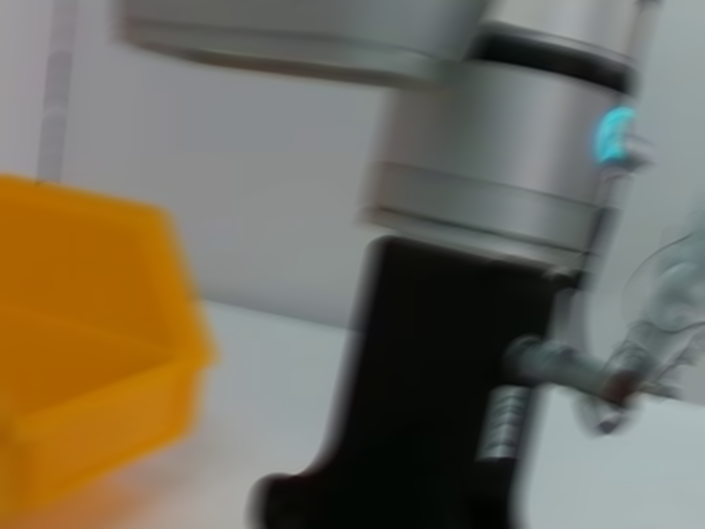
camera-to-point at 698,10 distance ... 2225 millimeters
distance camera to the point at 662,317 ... 1953 millimeters
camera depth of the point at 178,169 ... 872 millimeters
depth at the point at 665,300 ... 1946 millimeters
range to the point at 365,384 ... 263 millimeters
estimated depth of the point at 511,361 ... 250 millimeters
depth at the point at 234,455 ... 566 millimeters
